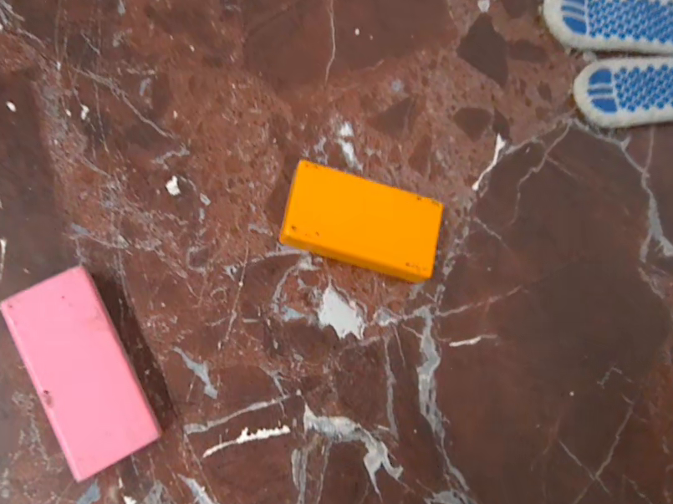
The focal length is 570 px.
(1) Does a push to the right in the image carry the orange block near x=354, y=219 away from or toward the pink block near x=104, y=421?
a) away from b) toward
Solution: a
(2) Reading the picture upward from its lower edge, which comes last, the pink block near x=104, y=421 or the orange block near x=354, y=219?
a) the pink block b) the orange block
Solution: b
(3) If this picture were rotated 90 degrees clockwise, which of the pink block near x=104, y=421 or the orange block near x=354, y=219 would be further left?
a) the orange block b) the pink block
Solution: b
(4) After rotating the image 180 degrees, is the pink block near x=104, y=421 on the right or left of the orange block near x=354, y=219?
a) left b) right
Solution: b
